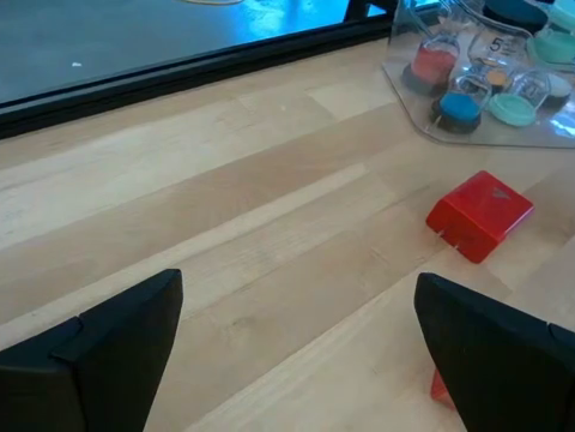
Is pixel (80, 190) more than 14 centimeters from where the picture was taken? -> Yes
